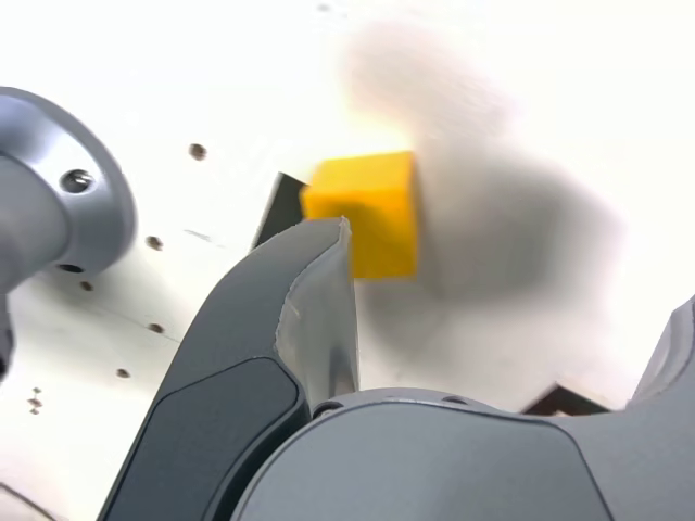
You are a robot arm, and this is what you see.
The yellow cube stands 0.041 meters high.
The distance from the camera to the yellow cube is 0.156 meters.
